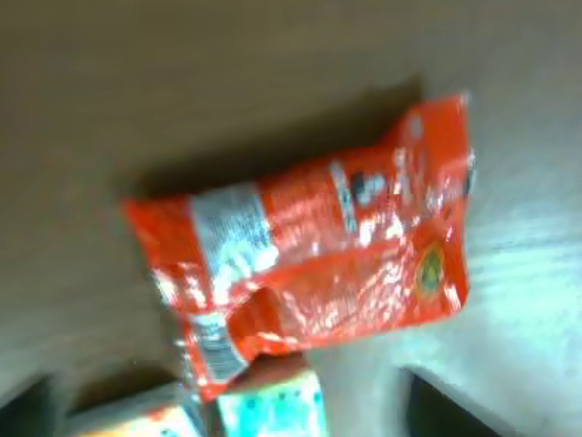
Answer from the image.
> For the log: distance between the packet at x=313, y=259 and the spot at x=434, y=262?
Just about 62 millimeters.
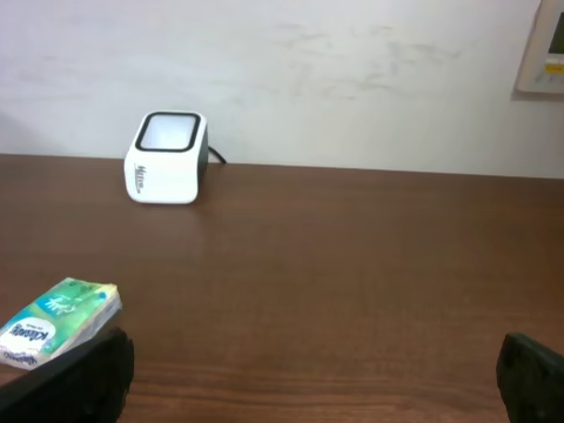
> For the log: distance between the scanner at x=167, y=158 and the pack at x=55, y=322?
Just about 247 millimeters.
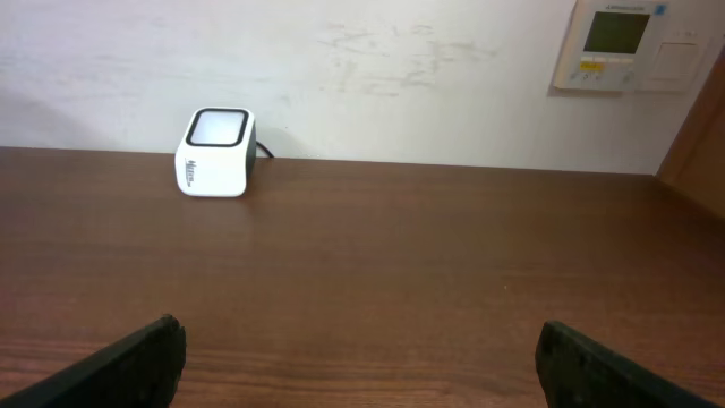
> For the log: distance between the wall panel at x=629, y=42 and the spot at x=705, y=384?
Just about 460 millimeters.
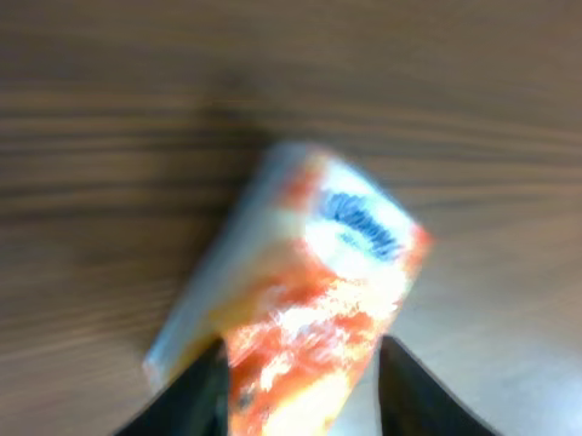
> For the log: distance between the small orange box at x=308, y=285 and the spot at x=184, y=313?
Just about 36 millimeters.
